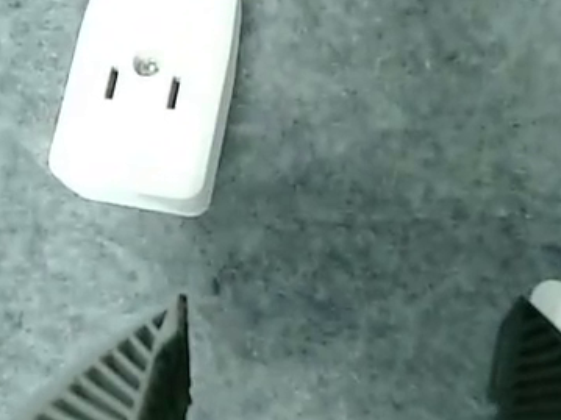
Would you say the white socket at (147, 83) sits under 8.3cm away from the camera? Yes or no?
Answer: no
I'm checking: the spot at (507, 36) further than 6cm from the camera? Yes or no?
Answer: yes
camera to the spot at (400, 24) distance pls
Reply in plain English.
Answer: 15.4cm, roughly.
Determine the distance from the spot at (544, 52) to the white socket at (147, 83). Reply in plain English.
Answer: Estimated: 8.5cm.
